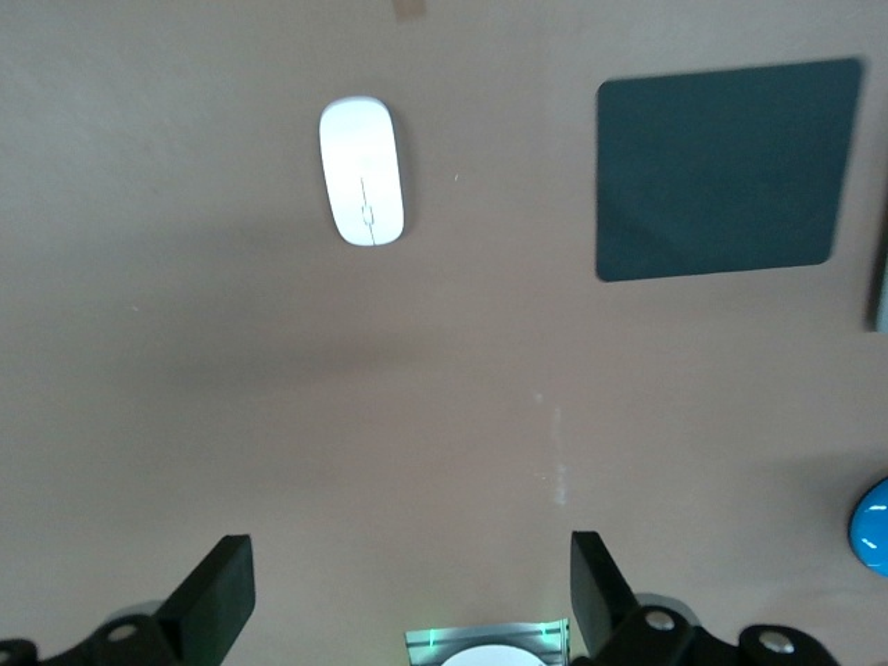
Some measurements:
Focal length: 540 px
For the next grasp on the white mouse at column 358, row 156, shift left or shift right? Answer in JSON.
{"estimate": "left"}

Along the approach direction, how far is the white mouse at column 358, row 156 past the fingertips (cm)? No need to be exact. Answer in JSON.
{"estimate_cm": 27}

